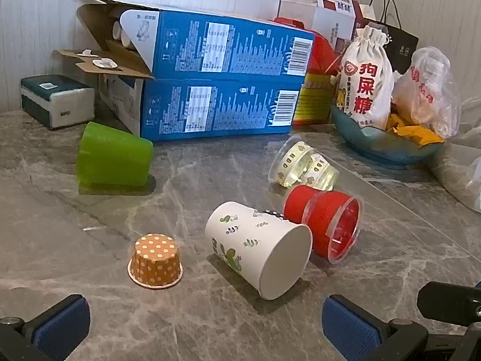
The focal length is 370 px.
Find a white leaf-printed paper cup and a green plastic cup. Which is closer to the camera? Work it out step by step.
White leaf-printed paper cup: pixel (261, 245), depth ≈ 29.4 cm
Green plastic cup: pixel (112, 158), depth ≈ 41.1 cm
Comparison: 29.4 < 41.1
Closer: white leaf-printed paper cup
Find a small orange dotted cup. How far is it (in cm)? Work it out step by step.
Location: (156, 268)
Endpoints: (154, 233), (154, 288)
Apparent span = 288 - 233 = 55 px
Physical span ≈ 4.9 cm
Depth = focal length × physical span / apparent span = 370 × 4.9 / 55 = 33.0 cm
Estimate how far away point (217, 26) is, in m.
0.503
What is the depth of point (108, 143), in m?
0.407
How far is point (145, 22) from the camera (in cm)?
45.2
